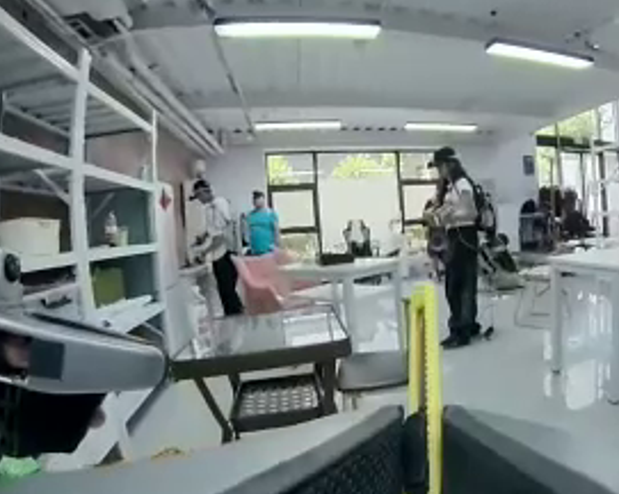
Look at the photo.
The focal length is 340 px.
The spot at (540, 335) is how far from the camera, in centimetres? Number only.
236.2

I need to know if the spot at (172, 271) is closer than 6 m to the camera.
Yes.

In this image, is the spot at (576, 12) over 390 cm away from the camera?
No.

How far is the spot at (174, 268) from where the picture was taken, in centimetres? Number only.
311.3

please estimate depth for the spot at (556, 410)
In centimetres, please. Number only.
137.1

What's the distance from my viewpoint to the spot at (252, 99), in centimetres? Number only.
446.4

